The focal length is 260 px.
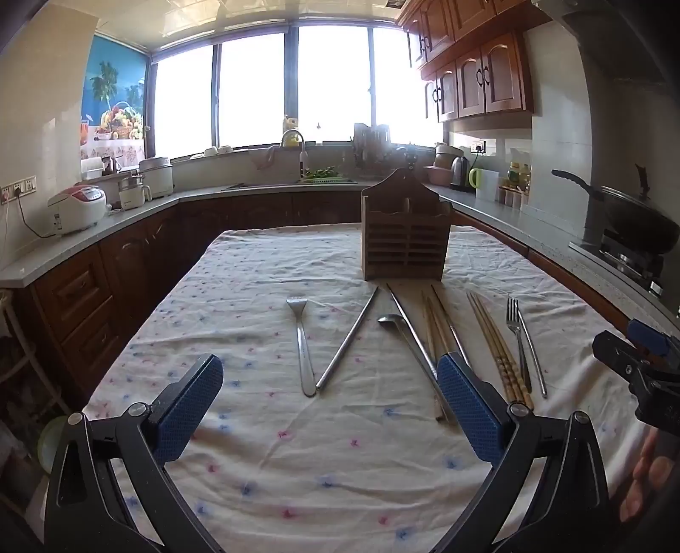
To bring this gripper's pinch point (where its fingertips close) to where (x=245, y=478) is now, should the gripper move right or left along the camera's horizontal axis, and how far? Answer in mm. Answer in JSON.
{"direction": "left", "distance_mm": 59}

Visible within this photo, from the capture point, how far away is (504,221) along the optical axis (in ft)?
2.224

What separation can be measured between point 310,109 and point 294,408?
2.171 meters

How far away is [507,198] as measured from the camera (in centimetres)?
101.1

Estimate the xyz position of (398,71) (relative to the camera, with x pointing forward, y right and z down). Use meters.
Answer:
(1.640, 0.602, -1.754)

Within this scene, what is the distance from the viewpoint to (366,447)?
0.172 metres

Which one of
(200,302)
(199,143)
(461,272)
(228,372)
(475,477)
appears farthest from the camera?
(199,143)

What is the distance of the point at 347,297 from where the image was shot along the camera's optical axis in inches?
15.14

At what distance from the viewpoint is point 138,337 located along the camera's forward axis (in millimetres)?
285

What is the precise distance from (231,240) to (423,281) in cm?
47.8

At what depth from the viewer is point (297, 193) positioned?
1384mm

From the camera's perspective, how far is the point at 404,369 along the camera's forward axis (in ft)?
0.823

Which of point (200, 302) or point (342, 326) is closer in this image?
point (342, 326)

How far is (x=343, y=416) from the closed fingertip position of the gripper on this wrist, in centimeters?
11.0

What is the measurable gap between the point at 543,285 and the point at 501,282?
110mm

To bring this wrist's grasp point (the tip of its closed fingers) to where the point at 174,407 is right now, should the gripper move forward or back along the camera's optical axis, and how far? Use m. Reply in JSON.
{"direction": "back", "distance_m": 0.065}

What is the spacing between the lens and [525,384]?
8.08 inches

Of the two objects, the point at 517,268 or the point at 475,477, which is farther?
the point at 517,268

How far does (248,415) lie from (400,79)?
95.40 inches

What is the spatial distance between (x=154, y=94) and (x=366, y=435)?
2796 millimetres

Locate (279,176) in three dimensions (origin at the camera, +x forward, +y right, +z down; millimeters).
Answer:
(1826, -354, -764)

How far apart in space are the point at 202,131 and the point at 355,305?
7.359ft

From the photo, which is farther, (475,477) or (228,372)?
(228,372)

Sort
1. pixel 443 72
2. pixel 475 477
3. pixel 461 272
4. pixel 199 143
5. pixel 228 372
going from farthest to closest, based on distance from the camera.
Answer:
pixel 199 143 → pixel 443 72 → pixel 461 272 → pixel 228 372 → pixel 475 477

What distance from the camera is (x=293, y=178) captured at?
1.833 meters

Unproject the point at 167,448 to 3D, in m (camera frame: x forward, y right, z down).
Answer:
(0.057, -0.049, 0.052)

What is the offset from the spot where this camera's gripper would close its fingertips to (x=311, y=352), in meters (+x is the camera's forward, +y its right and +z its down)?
(0.148, -0.017, 0.045)
